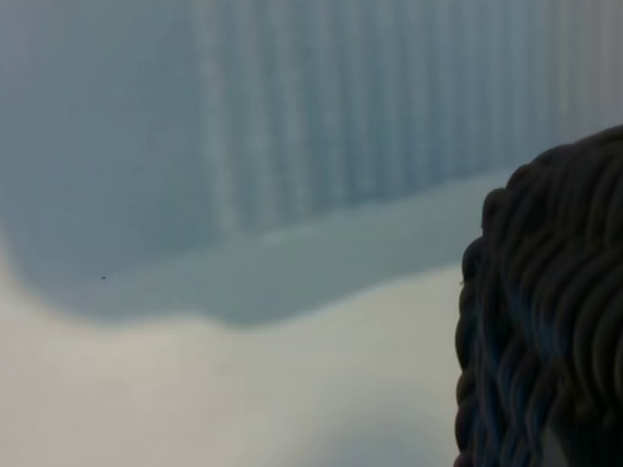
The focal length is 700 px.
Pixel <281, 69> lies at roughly 0.123m from the camera.
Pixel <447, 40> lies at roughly 0.138m from the camera.
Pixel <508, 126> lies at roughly 0.153m from the camera.
